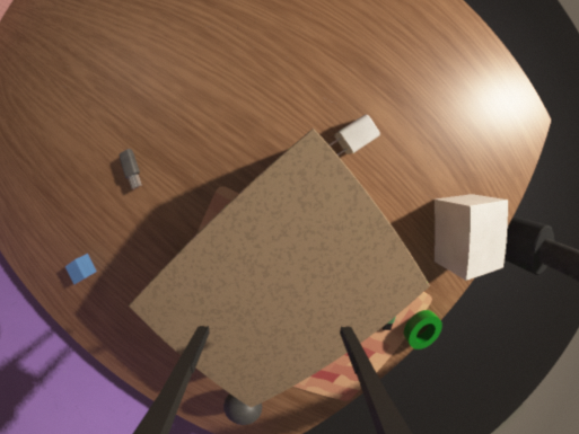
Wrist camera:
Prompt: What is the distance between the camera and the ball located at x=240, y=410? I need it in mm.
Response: 257 mm.

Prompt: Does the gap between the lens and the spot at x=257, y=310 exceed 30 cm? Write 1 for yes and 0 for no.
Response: 0

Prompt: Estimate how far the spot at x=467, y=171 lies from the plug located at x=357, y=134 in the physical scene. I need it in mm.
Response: 174 mm.

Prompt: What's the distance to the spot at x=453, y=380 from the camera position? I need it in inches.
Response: 57 in.

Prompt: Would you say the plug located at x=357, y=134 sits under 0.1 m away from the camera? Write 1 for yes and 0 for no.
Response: 0

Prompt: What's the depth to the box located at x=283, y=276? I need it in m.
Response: 0.19 m.

